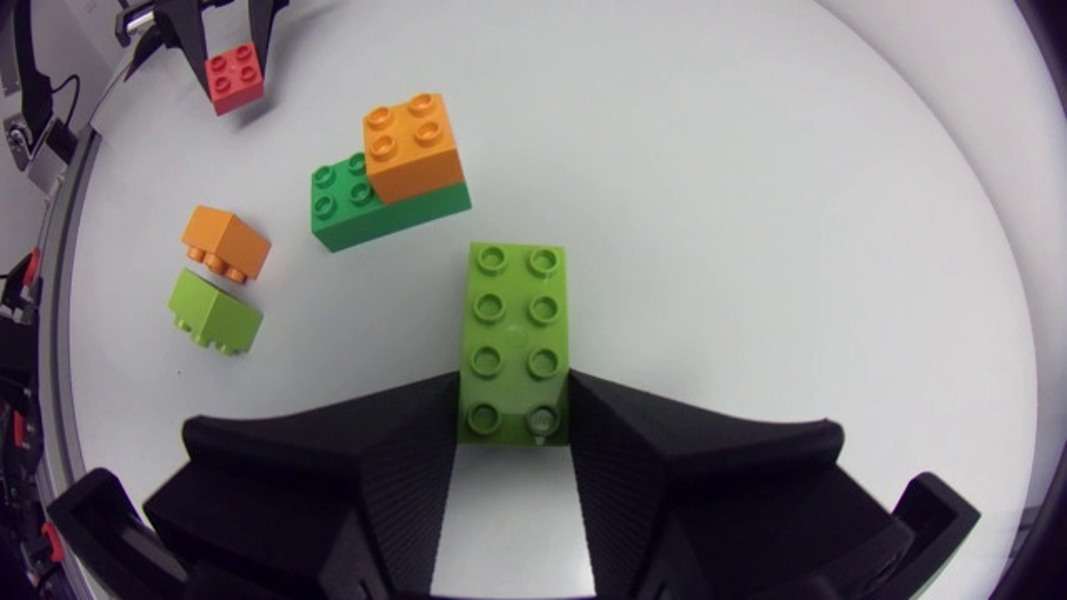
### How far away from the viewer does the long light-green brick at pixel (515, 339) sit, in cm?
Roughly 11.5 centimetres from the viewpoint.

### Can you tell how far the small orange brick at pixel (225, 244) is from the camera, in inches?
Depth: 4.8 inches.

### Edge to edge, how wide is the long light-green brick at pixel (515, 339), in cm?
Looks like 3.2 centimetres.

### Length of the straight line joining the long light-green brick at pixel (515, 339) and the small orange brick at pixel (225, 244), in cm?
Close to 12.3 centimetres.

